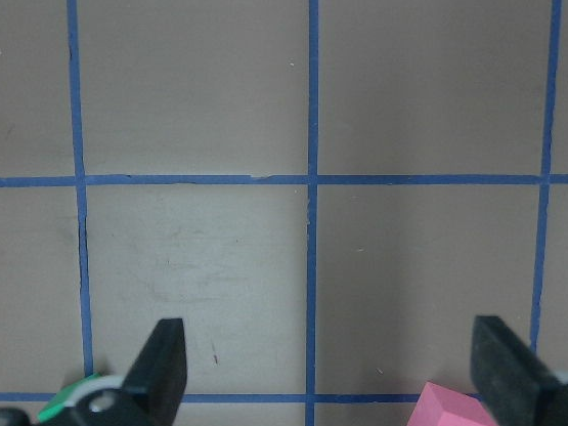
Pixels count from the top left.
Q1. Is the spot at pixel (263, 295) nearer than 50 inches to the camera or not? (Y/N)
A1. Y

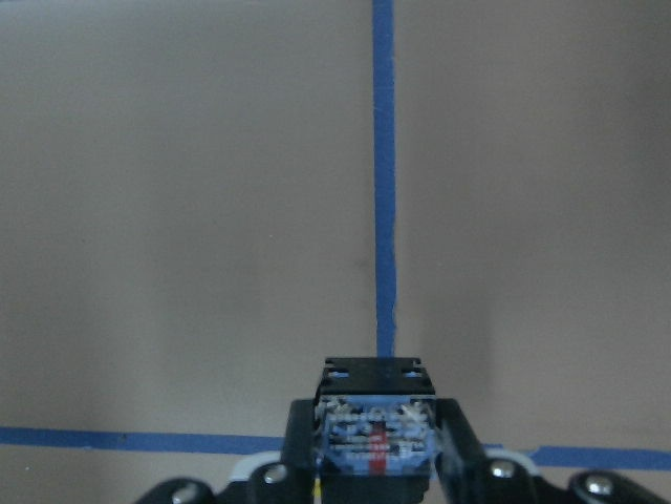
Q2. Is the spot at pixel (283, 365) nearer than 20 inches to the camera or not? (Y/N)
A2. Y

